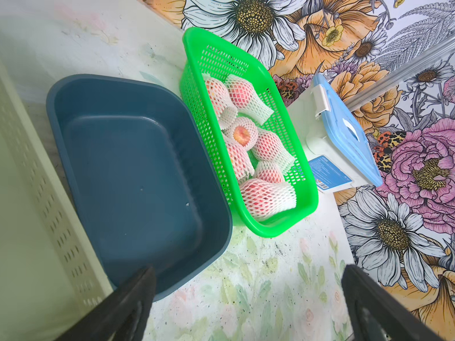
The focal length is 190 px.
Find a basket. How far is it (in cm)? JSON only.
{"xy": [215, 58], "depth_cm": 42.2}
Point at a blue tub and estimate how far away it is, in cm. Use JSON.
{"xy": [150, 201], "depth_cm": 27.5}
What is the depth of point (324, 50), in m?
0.632
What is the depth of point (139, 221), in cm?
25.5
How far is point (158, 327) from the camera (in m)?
0.228
